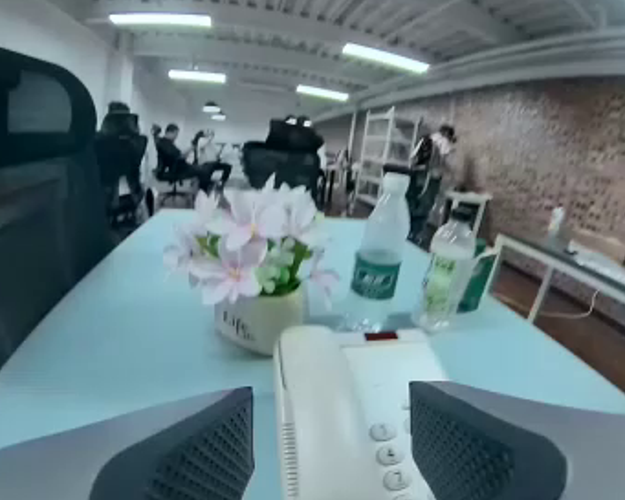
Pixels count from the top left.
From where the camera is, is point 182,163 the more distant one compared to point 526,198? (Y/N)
Y.

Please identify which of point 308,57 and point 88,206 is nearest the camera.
Point 88,206, I think.

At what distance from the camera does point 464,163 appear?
Depth: 362 cm.

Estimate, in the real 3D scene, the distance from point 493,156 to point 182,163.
Estimated: 414 cm.

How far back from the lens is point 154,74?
Looks like 392 cm.

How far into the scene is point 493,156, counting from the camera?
Somewhere near 311 cm.

